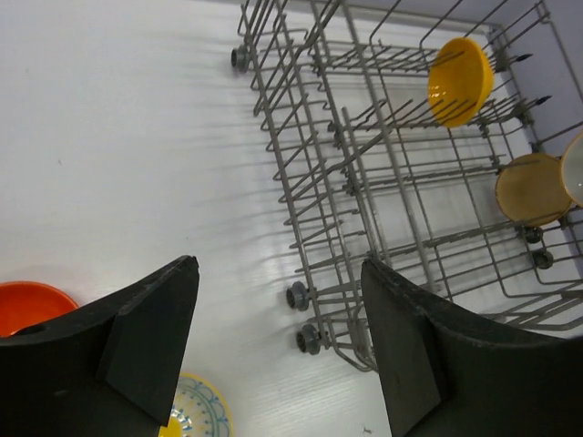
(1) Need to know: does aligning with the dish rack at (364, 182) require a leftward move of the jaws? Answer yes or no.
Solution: No
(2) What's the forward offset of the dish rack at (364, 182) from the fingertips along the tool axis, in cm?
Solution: 12.2
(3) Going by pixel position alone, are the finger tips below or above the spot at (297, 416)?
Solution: Above
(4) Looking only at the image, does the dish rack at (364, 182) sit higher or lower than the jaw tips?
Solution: Higher
